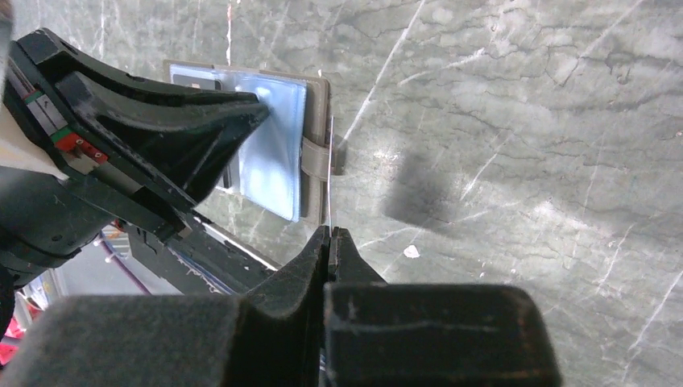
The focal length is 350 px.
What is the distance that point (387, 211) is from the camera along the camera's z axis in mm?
221

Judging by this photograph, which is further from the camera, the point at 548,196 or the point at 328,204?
the point at 328,204

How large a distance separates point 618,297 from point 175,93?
247 mm

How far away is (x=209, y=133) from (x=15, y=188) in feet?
0.301

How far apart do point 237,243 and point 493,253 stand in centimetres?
22.7

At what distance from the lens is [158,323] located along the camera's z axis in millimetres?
32

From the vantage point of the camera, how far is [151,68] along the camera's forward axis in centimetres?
31.5

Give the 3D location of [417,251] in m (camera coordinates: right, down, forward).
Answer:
(0.044, 0.037, 0.218)

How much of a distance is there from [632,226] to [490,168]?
0.213 ft

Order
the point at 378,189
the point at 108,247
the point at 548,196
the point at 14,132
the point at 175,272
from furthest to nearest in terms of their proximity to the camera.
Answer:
the point at 108,247 > the point at 175,272 > the point at 378,189 > the point at 548,196 > the point at 14,132

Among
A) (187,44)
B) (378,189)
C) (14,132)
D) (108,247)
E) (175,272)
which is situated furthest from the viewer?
(108,247)

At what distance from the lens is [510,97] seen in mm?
163

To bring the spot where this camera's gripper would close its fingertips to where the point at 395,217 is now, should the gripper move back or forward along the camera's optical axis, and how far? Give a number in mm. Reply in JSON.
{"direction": "forward", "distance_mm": 70}

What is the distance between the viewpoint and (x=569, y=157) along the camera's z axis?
15.7cm

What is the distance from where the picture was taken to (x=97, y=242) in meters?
0.522

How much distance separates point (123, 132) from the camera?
6.17 inches

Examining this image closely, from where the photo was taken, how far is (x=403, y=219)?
0.216m

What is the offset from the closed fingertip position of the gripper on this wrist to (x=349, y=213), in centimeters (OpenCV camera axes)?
(0.7, -0.4, 8.9)

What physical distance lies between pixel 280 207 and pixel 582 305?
0.197 meters

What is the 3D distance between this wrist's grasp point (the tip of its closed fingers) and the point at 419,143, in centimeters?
7.9

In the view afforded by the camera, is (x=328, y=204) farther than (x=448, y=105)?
Yes

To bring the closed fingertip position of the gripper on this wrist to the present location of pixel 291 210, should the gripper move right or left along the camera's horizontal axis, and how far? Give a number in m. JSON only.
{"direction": "left", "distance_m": 0.036}

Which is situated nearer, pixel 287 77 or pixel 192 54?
pixel 287 77

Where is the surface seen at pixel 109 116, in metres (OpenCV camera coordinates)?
(-0.097, -0.031, 0.141)

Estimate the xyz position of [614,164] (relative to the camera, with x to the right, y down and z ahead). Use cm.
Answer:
(11.5, -1.2, 14.9)

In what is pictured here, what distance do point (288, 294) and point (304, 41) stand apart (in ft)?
0.593

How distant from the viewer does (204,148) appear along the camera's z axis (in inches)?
8.27
